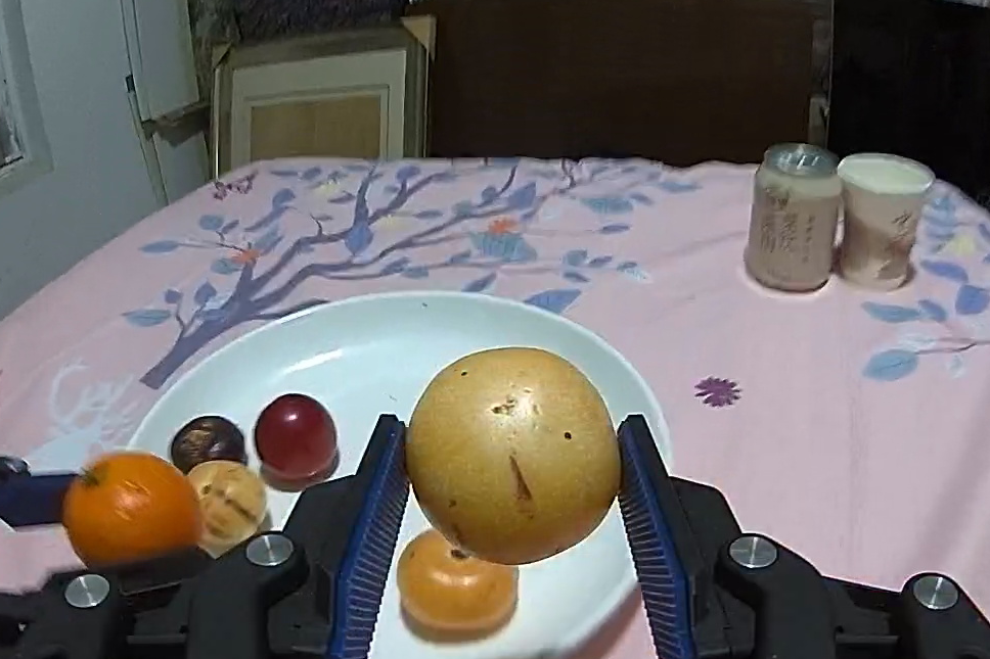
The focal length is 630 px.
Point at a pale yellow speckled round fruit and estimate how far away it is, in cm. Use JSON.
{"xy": [512, 445], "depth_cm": 10.4}
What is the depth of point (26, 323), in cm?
41.9
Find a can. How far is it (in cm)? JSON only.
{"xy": [792, 216], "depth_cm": 39.5}
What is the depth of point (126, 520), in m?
0.159
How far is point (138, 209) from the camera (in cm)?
141.8
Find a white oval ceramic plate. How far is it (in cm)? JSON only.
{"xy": [365, 354], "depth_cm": 36.1}
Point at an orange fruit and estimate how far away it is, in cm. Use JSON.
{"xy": [127, 506], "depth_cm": 16.1}
